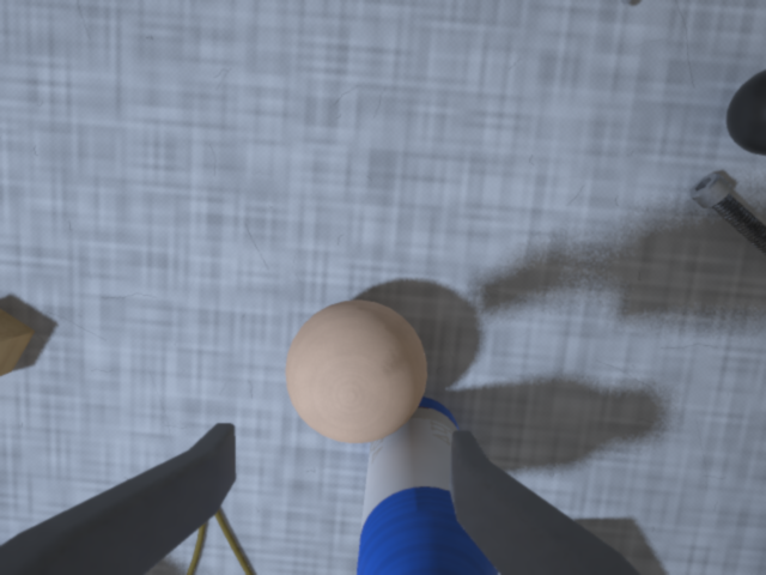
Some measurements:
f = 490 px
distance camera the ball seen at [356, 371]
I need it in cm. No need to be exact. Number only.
20

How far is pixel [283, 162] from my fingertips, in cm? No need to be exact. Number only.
17

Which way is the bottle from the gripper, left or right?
right

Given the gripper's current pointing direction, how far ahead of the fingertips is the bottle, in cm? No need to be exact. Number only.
3

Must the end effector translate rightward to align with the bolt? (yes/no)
Yes

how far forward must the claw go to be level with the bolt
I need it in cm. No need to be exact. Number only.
11

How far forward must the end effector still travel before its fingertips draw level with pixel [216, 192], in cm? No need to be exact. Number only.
13

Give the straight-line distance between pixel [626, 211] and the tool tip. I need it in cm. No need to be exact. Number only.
20

